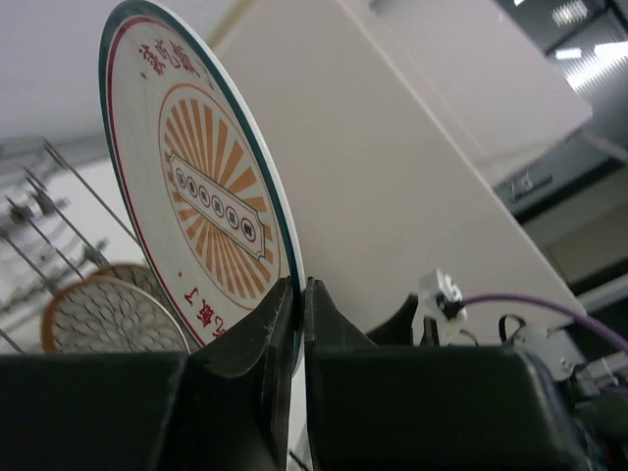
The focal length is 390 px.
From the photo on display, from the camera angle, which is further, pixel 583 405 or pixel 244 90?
pixel 244 90

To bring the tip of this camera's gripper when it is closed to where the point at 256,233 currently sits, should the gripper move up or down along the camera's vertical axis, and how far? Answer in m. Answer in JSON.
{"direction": "up", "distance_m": 0.020}

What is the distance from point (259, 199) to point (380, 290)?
942 mm

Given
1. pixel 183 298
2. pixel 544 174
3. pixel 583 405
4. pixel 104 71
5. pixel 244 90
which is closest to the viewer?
pixel 104 71

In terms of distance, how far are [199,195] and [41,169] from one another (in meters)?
0.70

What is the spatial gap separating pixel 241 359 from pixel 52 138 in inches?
32.87

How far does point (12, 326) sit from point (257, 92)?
2.315ft

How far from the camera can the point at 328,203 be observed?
3.330 ft

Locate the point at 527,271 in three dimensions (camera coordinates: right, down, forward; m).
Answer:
(0.512, 0.087, 0.933)

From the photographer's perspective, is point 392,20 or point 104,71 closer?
point 104,71

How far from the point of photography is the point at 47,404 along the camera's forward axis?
0.03 meters

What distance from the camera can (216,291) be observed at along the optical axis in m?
0.20

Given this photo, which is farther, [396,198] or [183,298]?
[396,198]

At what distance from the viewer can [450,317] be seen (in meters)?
0.39

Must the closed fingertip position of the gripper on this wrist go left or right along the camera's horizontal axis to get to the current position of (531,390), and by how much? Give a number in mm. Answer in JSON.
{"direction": "right", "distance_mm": 24}

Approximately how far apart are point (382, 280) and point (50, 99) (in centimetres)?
82.1

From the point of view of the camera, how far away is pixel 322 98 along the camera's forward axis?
0.92m

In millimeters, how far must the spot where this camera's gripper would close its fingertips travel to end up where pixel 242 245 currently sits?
40

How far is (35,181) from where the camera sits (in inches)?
26.40

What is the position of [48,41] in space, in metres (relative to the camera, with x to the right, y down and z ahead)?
(-0.368, -0.265, 0.521)

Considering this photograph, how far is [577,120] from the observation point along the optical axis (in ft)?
3.28

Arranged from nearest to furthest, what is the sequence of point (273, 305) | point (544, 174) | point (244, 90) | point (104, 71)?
point (273, 305)
point (104, 71)
point (244, 90)
point (544, 174)

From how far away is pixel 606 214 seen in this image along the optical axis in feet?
7.69

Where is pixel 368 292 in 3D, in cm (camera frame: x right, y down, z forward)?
(14.1, 16.0, 107.3)

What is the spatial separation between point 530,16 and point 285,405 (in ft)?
7.18

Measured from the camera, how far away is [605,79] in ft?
5.62

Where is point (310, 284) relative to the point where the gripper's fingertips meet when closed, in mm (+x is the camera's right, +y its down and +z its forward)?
(4, -2, -18)
